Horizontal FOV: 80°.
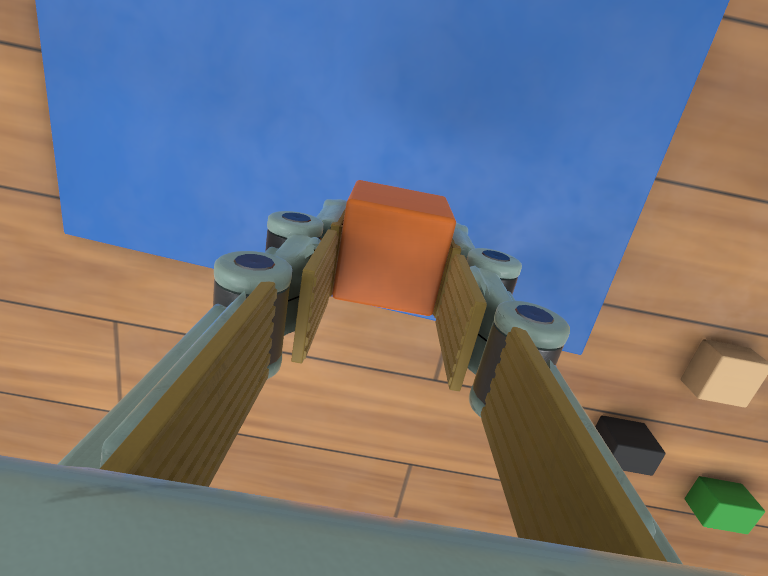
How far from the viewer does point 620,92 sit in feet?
0.957

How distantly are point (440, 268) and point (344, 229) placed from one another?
41 millimetres

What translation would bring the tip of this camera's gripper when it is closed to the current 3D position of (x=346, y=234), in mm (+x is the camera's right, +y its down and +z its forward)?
(-17, -8, -23)

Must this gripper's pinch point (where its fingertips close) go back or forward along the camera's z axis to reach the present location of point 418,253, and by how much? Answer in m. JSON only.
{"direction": "back", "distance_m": 0.021}

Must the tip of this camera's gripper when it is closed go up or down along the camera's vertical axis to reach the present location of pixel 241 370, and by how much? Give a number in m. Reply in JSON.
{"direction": "down", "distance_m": 0.031}

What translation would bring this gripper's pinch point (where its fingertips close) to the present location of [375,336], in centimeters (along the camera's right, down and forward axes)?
(-1.1, 6.1, 25.8)

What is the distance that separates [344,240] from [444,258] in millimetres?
40

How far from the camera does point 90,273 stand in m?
0.441

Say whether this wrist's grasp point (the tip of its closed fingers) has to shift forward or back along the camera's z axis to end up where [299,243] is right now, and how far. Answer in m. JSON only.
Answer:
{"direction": "back", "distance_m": 0.045}

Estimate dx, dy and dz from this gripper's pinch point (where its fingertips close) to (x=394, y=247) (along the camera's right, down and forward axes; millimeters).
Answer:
(2, -4, -22)

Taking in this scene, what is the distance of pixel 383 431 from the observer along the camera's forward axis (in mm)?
507

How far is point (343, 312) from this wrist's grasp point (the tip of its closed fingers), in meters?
0.254

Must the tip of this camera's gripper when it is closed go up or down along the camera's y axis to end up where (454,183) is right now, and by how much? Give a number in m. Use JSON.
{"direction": "up", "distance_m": 0.064}

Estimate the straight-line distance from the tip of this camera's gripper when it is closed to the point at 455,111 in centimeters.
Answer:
16.4

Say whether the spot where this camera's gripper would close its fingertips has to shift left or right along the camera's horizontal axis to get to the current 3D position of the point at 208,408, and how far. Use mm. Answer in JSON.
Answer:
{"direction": "left", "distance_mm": 35}

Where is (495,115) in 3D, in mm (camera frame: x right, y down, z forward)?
(76, -117, 309)

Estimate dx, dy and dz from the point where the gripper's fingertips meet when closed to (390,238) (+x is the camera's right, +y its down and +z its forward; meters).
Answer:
(0.000, -0.007, -0.023)

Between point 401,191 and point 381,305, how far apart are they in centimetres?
5.3

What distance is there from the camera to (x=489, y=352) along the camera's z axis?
0.433 feet

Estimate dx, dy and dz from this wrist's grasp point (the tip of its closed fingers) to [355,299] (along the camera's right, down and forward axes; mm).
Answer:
(-14, 17, -12)
